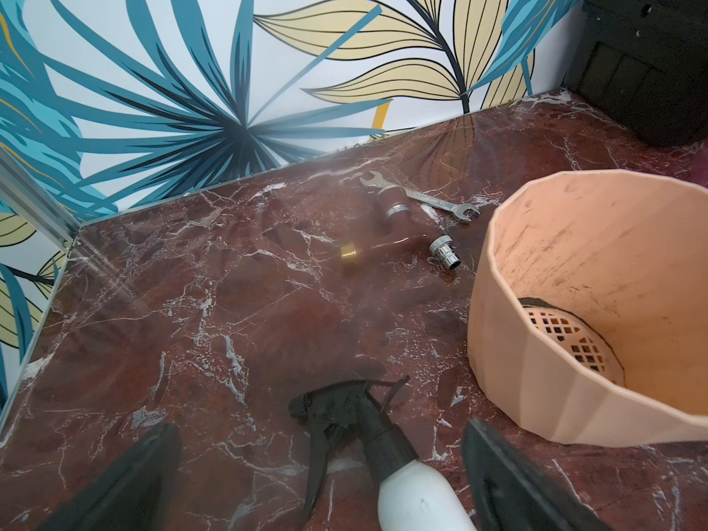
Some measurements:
the white spray bottle near (413, 492) alignment move from the gripper axis - right by 5.3 centimeters and down by 9.5 centimeters
the wrench near (417, 195) left/right from fingers - right by 12.1 centimeters
the peach pot near (583, 414) side relative to gripper (left/right) - right
distance camera to the peach pot near (583, 414) - 13.8 centimeters
